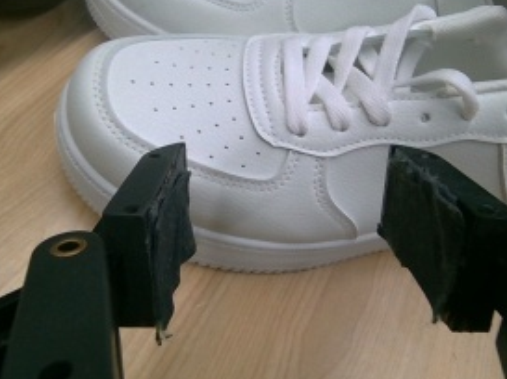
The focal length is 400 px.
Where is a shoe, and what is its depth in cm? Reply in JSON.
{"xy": [288, 106], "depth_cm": 15.5}
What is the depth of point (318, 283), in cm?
19.7
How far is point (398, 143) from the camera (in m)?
0.158
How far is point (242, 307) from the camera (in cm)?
18.1
